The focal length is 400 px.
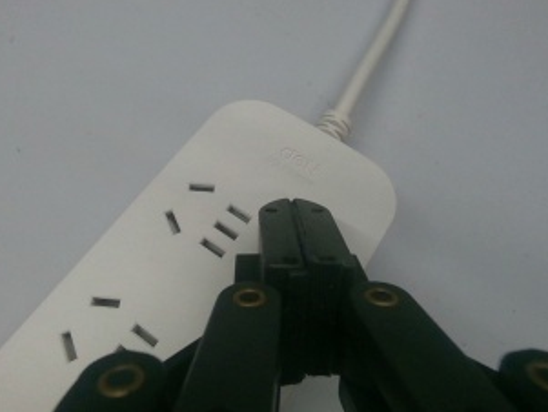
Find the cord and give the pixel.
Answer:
(372,57)

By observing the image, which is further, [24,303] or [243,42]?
[243,42]

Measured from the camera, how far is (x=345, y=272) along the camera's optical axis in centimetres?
7.6

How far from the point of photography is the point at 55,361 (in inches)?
3.95

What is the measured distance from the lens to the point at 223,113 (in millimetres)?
141

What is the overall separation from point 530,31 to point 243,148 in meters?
0.175

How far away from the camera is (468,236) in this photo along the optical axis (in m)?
0.159

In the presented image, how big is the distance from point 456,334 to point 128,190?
13.2 cm

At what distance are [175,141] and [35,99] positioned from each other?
67 millimetres

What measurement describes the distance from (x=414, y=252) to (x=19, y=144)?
0.165 m

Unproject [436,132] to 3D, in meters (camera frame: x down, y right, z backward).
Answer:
(-0.032, 0.071, -0.179)

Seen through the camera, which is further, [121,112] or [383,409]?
[121,112]

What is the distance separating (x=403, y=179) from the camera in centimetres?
16.8

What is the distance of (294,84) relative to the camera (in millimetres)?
182

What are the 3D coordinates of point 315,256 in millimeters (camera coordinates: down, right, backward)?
(10, 8, -77)

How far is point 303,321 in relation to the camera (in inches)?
3.00

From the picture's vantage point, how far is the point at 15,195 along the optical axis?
0.484ft

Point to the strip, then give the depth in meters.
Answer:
(162, 263), 0.114 meters

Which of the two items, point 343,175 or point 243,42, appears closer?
point 343,175
